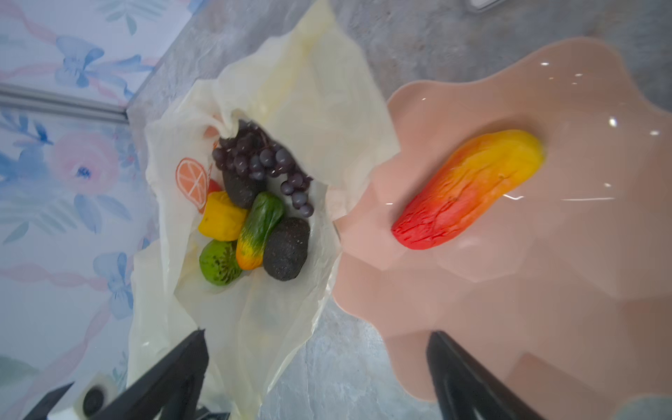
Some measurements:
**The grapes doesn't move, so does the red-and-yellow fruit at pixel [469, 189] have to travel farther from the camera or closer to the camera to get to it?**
farther

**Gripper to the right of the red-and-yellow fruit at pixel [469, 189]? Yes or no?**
No

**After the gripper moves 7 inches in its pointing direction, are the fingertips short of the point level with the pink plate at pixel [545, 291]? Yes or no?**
No

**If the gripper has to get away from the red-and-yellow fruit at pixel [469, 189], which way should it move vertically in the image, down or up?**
down

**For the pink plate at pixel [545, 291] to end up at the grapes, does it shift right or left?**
left

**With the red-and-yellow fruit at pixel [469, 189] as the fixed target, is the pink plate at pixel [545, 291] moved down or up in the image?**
up

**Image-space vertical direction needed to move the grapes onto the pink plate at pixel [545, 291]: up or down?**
down

